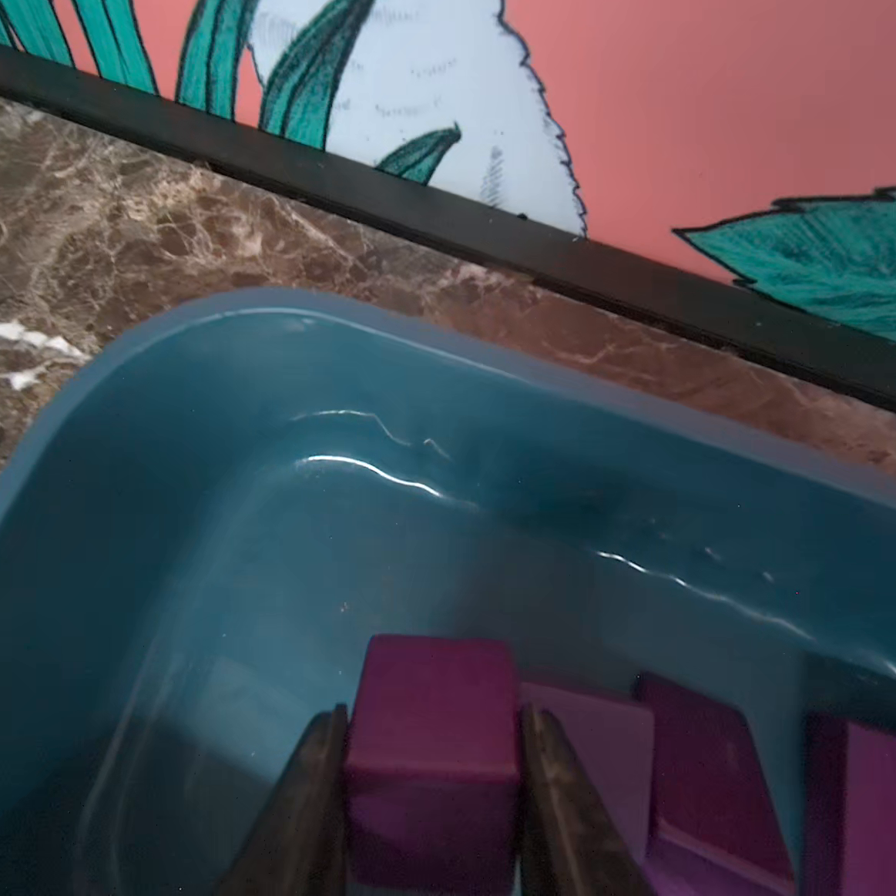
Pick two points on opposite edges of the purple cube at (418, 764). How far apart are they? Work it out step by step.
Physical size: about 2.7 cm
Edges: (345, 761), (519, 769)
Size in pixels = sqrt((519 - 345)^2 + (769 - 761)^2) = 174 px
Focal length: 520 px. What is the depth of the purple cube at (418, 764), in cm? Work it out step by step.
Distance from the camera = focal length * physical size / size in pixels = 520 * 2.7 / 174 = 8.1 cm
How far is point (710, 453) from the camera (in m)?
0.10
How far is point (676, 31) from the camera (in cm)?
14.1
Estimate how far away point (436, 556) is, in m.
0.15
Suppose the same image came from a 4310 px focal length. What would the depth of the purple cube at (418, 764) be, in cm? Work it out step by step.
Distance from the camera = focal length * physical size / size in pixels = 4310 * 2.7 / 174 = 66.9 cm
